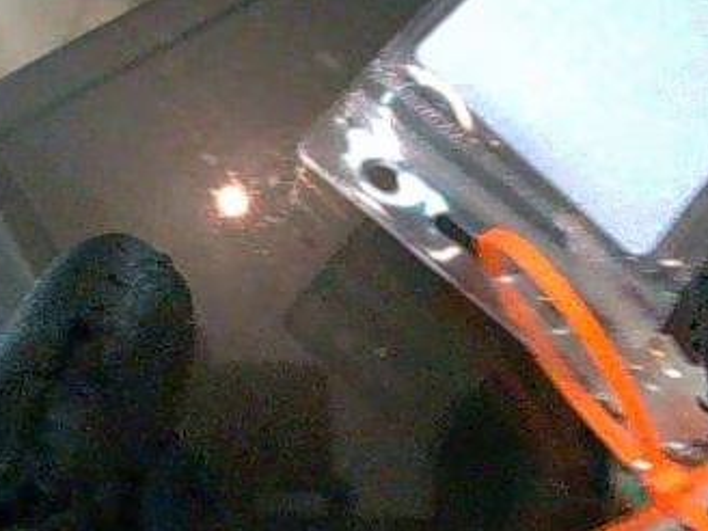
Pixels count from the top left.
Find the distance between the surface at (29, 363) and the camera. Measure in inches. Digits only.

2.8

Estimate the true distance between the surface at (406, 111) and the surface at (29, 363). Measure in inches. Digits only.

3.1

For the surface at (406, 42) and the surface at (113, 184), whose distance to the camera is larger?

surface at (113, 184)

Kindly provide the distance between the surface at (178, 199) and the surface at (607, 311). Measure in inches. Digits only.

3.9

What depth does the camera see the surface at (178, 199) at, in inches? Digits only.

7.4

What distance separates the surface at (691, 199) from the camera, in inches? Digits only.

5.4

